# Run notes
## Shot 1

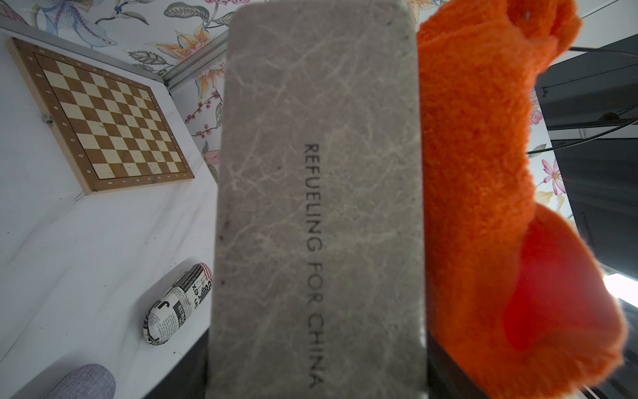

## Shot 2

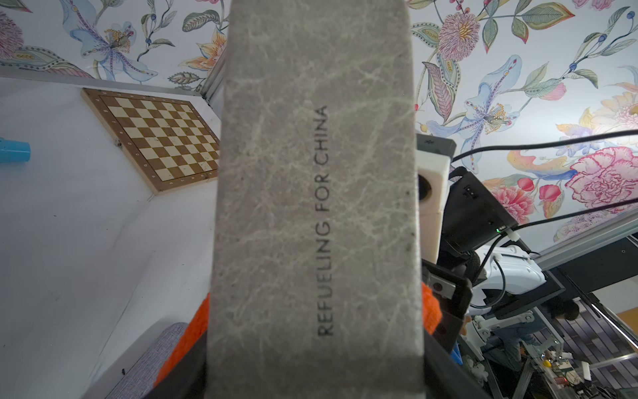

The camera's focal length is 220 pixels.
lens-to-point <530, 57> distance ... 52.5 centimeters.
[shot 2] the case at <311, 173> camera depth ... 6.8 centimeters.
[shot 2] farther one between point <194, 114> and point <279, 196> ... Point <194, 114>.
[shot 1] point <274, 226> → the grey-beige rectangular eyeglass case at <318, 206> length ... 1.5 centimeters.
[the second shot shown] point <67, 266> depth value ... 28.2 centimeters.
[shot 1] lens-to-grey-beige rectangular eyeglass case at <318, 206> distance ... 7.1 centimeters.
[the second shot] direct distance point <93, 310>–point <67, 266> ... 6.2 centimeters.
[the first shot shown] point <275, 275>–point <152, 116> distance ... 62.3 centimeters.
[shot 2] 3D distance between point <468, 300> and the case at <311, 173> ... 14.9 centimeters.
